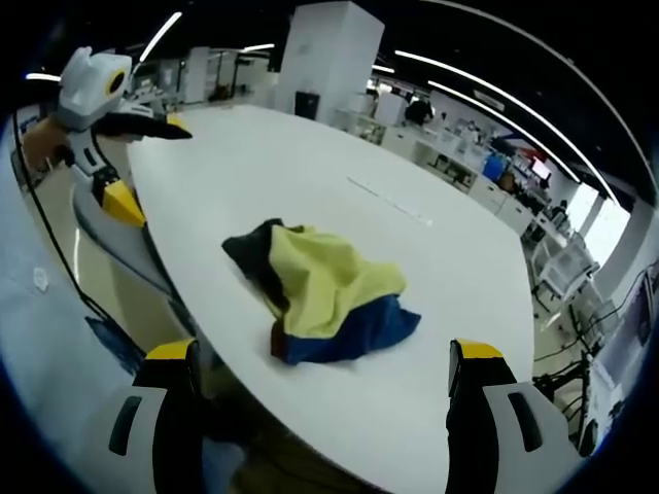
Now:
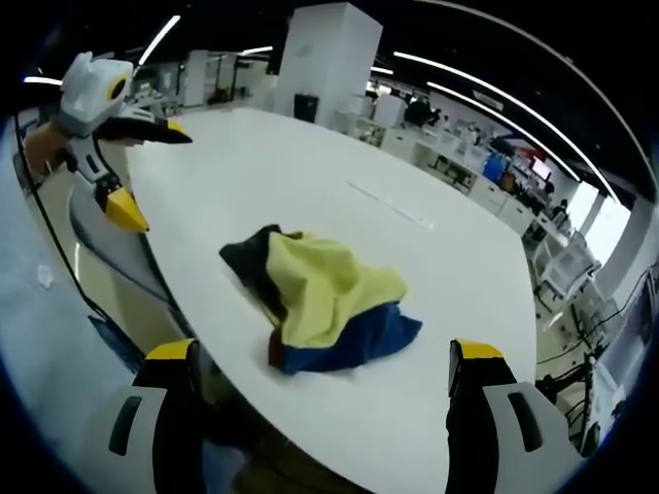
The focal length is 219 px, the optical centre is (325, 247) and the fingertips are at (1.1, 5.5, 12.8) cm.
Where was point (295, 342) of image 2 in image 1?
[297, 332]
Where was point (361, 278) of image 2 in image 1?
[362, 272]
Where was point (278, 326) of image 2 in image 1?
[280, 317]
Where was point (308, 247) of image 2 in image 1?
[310, 241]
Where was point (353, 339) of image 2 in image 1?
[354, 330]
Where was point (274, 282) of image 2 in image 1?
[277, 274]
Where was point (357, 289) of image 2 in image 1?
[358, 283]
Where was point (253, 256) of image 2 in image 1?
[256, 249]
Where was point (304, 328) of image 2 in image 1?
[306, 319]
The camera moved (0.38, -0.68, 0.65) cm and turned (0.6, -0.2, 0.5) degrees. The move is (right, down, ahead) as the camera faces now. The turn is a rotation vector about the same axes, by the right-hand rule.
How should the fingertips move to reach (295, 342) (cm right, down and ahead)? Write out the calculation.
Same point in image 1: (297, 332)
Lens distortion: small
Without the rotation = (297, 332) rotated by (-0.6, 0.2, -0.5) degrees = (298, 335)
Disparity in y = 335 − 342 = -7 px, too small to triangulate
Depth ≈ 22.3 cm
Right of the camera ≈ -3.2 cm
Down from the camera ≈ 10.4 cm
Offset = (right, down, depth) − fingertips = (-3.2, 10.4, 22.3) − (1.1, 5.5, 12.8) = (-4.3, 4.9, 9.5) cm
Would the fingertips close on that exact spot? no
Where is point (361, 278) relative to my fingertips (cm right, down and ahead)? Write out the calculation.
Same point in image 1: (362, 272)
Lens distortion: small
Without the rotation = (362, 272) rotated by (-0.6, 0.2, -0.5) degrees = (363, 274)
Disparity in y = 274 − 278 = -4 px, too small to triangulate
Depth ≈ 31.8 cm
Right of the camera ≈ 5.4 cm
Down from the camera ≈ 4.6 cm
Offset = (right, down, depth) − fingertips = (5.4, 4.6, 31.8) − (1.1, 5.5, 12.8) = (4.3, -0.9, 19.0) cm
Would the fingertips close on that exact spot? no
